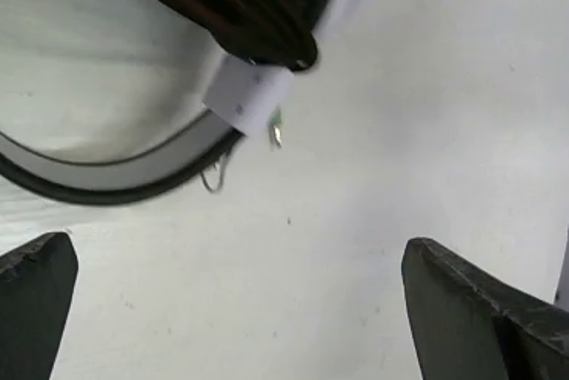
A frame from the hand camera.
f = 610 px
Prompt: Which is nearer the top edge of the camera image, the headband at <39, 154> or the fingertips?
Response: The headband at <39, 154> is nearer the top of the camera image than the fingertips.

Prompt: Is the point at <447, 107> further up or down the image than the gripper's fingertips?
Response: The point at <447, 107> is further up in the image.

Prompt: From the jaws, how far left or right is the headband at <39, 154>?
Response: For the headband at <39, 154>: 9.4 centimeters to the left.

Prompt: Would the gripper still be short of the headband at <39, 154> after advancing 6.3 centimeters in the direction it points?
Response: Yes.

